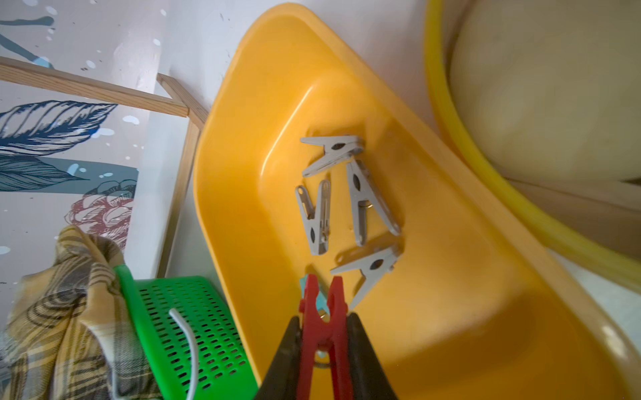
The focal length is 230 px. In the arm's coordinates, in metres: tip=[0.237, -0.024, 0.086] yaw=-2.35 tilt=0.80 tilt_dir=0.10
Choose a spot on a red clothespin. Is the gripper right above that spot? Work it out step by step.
Red clothespin: pixel (312, 294)
Where the gripper would land: (390, 279)
Error right in the image ≈ -0.006 m
Error up in the image ≈ 0.011 m (measured in the arm's xy plane; from this camera angle, the point appears below the landing spot)
Image right, in the arm's axes = (cos(yaw), sin(yaw)) = (cos(-2.35), sin(-2.35)) = (-0.703, -0.711)
Image up, in the arm's axes = (-sin(yaw), cos(yaw)) = (0.711, -0.703)
Move = error right × image right + error up × image up = -0.006 × (-0.703, -0.711) + 0.011 × (0.711, -0.703) = (0.012, -0.003) m
Goal = tip + move = (0.237, -0.024) + (0.012, -0.003) = (0.249, -0.027) m
Distance to move = √(0.012² + (-0.003)²) = 0.012 m
Lined up (within 0.02 m)? 0.012 < 0.02, so yes
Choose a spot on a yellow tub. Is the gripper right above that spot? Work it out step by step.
Yellow tub: pixel (450, 277)
Where the gripper would land: (390, 279)
Error right in the image ≈ 0.035 m
Error up in the image ≈ 0.008 m
Image right, in the arm's axes = (cos(yaw), sin(yaw)) = (cos(-2.35), sin(-2.35)) = (-0.703, -0.711)
Image up, in the arm's axes = (-sin(yaw), cos(yaw)) = (0.711, -0.703)
Move = error right × image right + error up × image up = 0.035 × (-0.703, -0.711) + 0.008 × (0.711, -0.703) = (-0.019, -0.031) m
Goal = tip + move = (0.237, -0.024) + (-0.019, -0.031) = (0.218, -0.055) m
Distance to move = √((-0.019)² + (-0.031)²) = 0.036 m
Lined up (within 0.02 m)? 0.036 ≥ 0.02, so no
